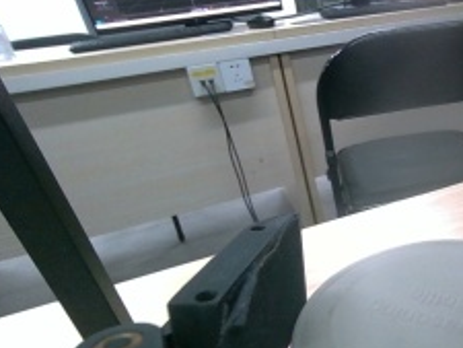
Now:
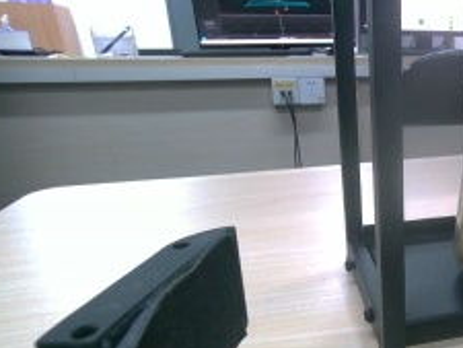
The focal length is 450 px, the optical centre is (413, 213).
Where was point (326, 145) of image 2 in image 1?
[263, 132]
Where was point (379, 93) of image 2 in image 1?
moved
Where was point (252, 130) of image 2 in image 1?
[176, 130]
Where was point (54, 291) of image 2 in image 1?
out of view
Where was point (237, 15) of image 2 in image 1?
out of view
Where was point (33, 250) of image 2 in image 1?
out of view
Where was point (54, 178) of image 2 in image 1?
out of view
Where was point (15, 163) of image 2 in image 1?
out of view
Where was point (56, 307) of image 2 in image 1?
out of view
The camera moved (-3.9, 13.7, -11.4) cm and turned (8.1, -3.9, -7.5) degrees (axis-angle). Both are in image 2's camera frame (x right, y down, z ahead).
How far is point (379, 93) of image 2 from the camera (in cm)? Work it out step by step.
In image 1: it moved, so can't triangulate
Depth ≈ 16.0 cm
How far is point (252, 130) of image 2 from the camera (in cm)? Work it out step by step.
In image 1: (176, 130)
Lens distortion: small
Corrected for the turn = (176, 130) rotated by (-8.1, 3.9, 7.5) degrees = (226, 169)
Parallax in y = 169 - 130 = 39 px
Pixels from centre = 169 - 213 = -44 px
Depth = (focal length × move down - pixels from centre × move ahead) / parallax = (450 × 13.7 - (-44) × (-11.4)) / 39 = (6165 - 501.6) / 39 = 5663.4 / 39 = 145.2 cm
